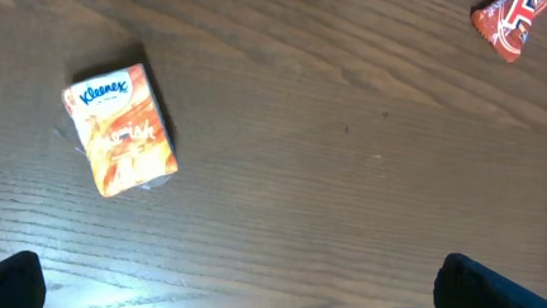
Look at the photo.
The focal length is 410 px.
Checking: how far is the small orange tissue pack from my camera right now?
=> 25.6 cm.
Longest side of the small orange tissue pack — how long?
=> 7.4 cm.
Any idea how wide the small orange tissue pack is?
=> 5.1 cm.
